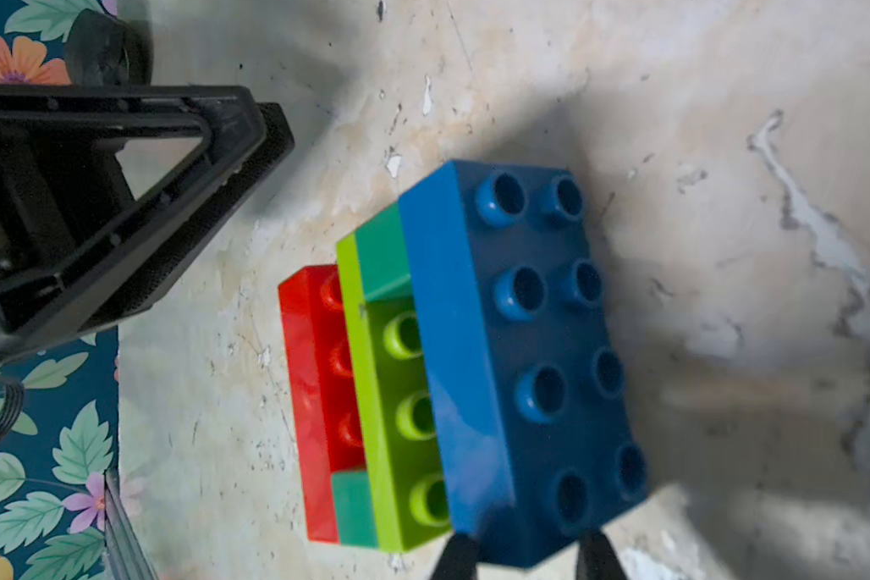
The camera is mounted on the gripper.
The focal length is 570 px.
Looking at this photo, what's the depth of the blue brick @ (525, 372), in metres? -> 0.090 metres.
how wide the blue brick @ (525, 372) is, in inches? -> 1.3 inches.
